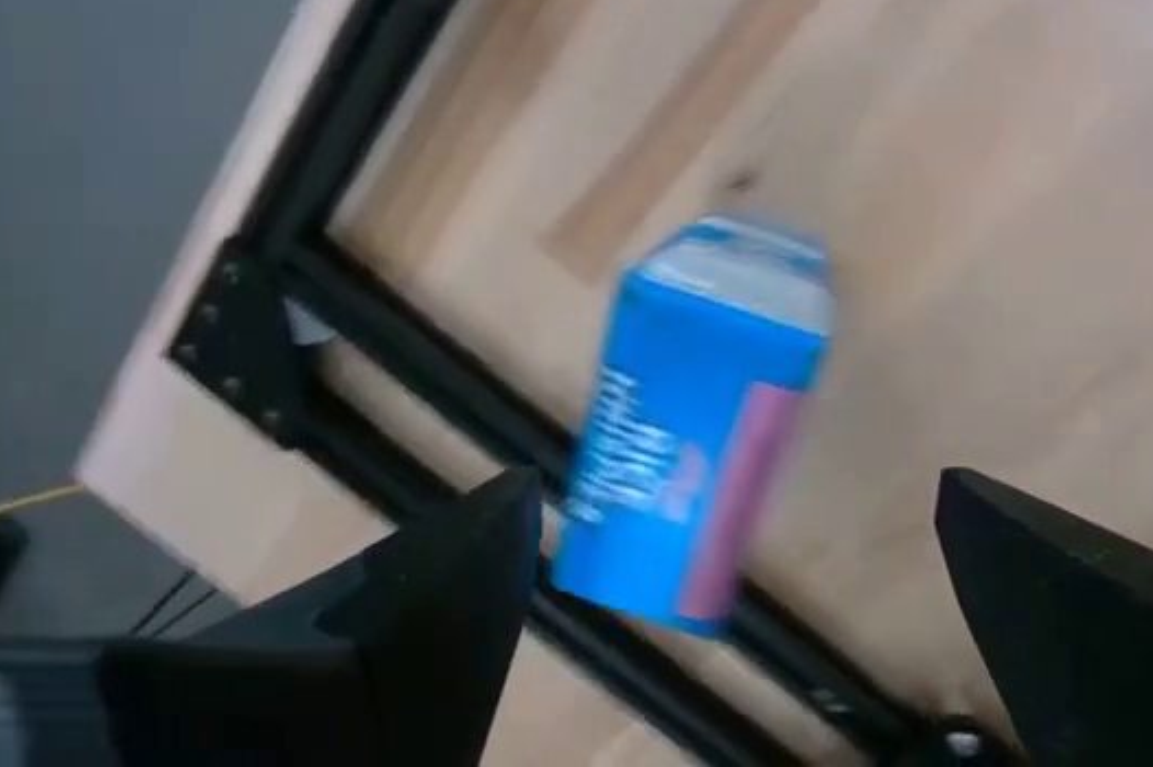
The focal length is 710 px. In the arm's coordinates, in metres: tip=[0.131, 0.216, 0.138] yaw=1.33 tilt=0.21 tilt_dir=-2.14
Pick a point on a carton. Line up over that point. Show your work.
Carton: at (691, 426)
Where the gripper would land: (766, 440)
Error right in the image ≈ -0.014 m
Error up in the image ≈ 0.002 m
Image right, in the arm's axes = (cos(yaw), sin(yaw)) = (cos(1.33), sin(1.33)) = (0.238, 0.971)
Image up, in the arm's axes = (-sin(yaw), cos(yaw)) = (-0.971, 0.238)
Move = error right · image right + error up · image up = -0.014 · (0.238, 0.971) + 0.002 · (-0.971, 0.238) = (-0.005, -0.013) m
Target = tip + move = (0.131, 0.216) + (-0.005, -0.013) = (0.126, 0.203) m
Length of the move = √((-0.005)² + (-0.013)²) = 0.014 m
Lined up already (within 0.02 m)? 0.014 < 0.02, so yes
